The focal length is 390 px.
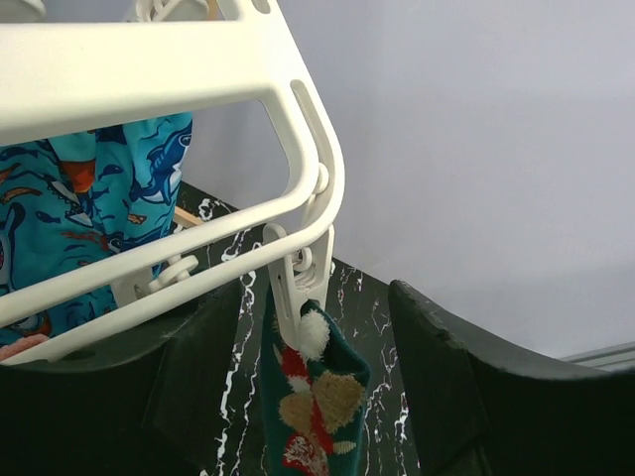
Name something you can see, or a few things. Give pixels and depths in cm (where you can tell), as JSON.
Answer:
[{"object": "unopened clip", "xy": [293, 298], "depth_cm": 14.4}, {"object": "hanger", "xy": [140, 64]}]

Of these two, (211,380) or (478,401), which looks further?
(211,380)

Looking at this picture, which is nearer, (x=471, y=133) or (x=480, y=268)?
(x=471, y=133)

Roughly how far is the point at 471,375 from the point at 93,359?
7.1cm

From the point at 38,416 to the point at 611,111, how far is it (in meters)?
0.547

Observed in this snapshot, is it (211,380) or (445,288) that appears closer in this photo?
(211,380)

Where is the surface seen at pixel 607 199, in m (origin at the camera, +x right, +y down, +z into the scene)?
(0.394, -0.057, 0.522)

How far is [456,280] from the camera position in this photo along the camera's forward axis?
0.737 metres

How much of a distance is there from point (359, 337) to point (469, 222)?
0.275 m

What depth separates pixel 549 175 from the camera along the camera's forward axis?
0.506 metres

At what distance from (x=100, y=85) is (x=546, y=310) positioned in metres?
0.862

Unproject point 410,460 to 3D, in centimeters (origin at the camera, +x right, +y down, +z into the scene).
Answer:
(15.1, 36.2, 63.3)

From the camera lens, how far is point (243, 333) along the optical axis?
23.03 inches

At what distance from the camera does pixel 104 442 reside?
6.1 cm

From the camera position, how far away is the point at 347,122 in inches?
19.59

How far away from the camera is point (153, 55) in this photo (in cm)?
10.1

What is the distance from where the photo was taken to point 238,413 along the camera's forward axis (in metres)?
0.529

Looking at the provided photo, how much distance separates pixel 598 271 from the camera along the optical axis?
0.641 m
